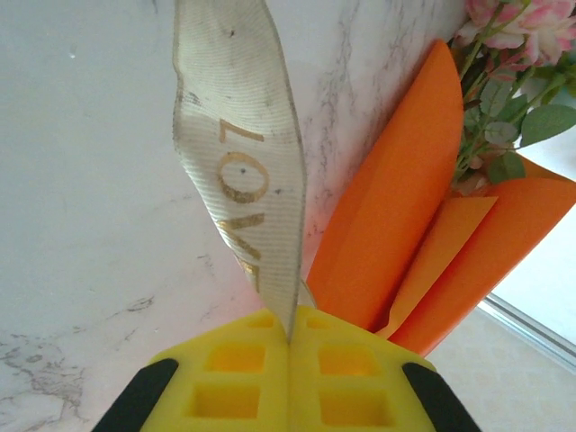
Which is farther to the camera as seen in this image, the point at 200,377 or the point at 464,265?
the point at 464,265

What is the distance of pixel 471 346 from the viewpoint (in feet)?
2.458

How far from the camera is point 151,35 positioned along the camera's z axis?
0.105m

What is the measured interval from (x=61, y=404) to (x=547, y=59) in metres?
0.352

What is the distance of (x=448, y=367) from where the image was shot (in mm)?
737

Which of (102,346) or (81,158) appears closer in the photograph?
(81,158)

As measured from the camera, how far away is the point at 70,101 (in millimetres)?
99

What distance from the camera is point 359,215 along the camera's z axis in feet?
0.764

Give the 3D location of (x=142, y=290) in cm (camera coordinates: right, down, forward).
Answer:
(-6.7, 3.5, 16.3)

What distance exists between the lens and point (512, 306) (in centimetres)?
74.9

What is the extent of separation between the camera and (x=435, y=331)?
0.769ft

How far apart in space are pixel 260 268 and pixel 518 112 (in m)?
0.273

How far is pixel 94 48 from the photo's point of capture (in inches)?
3.78

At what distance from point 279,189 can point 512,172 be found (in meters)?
0.244

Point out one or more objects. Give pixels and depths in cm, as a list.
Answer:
- orange paper [396,217]: 23.7 cm

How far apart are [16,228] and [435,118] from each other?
23.3 centimetres

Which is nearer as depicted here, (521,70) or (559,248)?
(521,70)

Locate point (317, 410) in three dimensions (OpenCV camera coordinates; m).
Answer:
(0.005, 0.029, 0.052)
